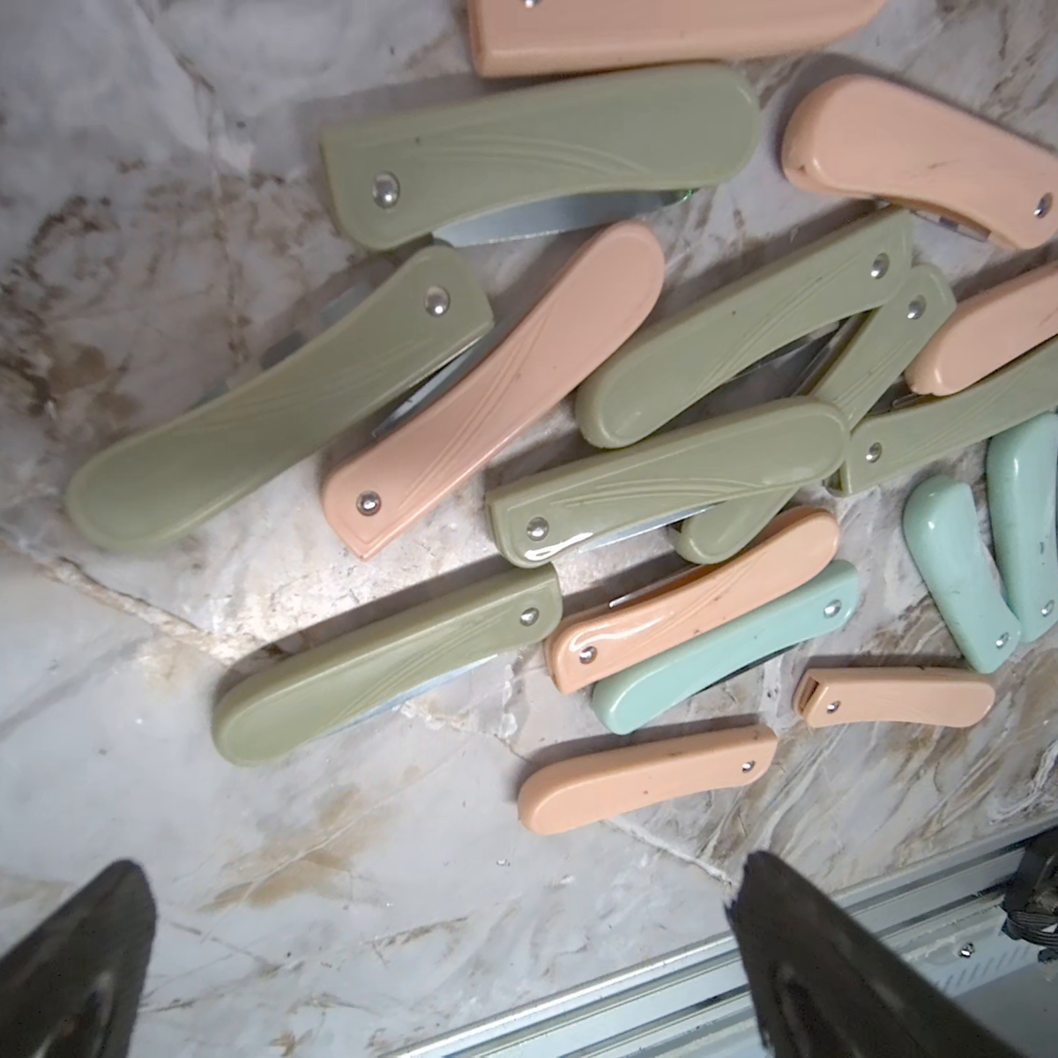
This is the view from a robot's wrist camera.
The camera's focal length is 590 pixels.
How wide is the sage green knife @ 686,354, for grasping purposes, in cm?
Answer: Looks like 2.0cm.
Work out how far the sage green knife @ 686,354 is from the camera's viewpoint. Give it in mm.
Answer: About 147mm.
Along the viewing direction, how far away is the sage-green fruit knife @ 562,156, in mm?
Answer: Close to 124mm.
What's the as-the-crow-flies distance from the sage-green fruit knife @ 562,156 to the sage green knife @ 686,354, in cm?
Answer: 5.3cm or so.
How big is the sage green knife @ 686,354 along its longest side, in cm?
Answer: Around 9.9cm long.
